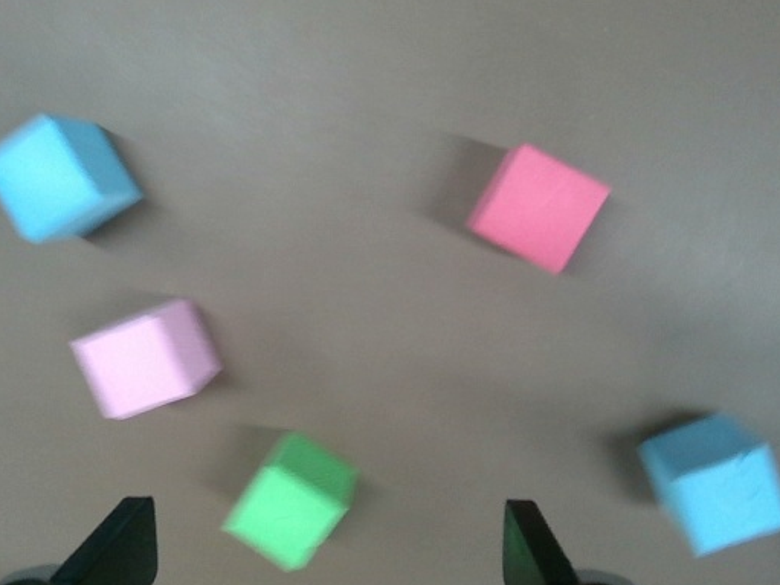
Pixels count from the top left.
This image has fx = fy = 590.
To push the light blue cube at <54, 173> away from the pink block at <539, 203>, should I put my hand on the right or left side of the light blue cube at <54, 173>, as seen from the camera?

right

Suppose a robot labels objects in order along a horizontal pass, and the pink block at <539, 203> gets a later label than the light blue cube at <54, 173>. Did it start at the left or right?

left

